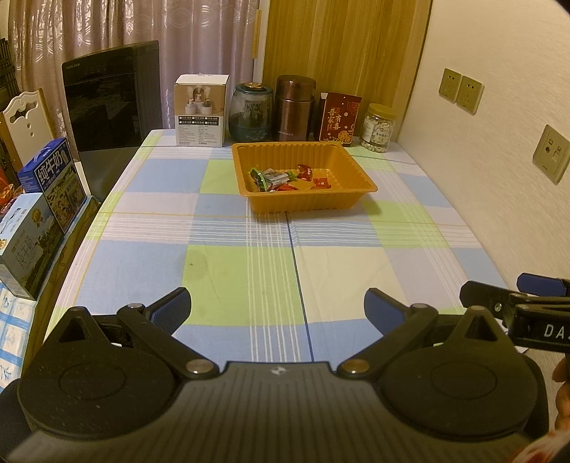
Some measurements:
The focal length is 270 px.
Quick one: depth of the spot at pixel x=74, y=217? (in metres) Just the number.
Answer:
0.808
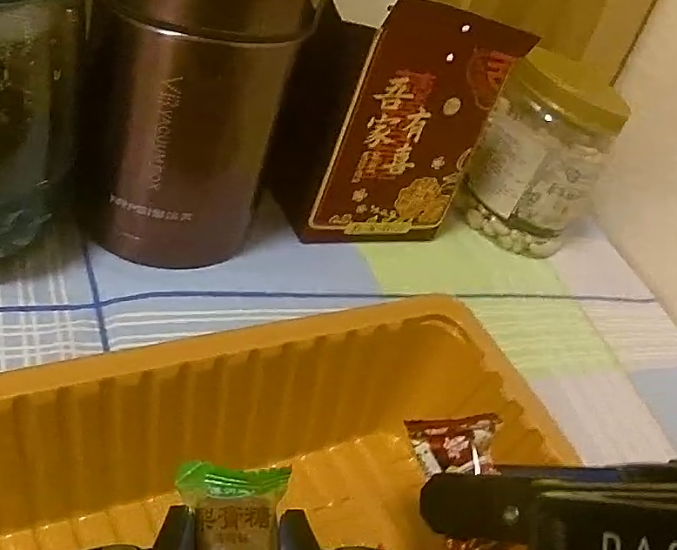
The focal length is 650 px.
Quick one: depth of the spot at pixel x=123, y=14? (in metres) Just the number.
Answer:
0.278
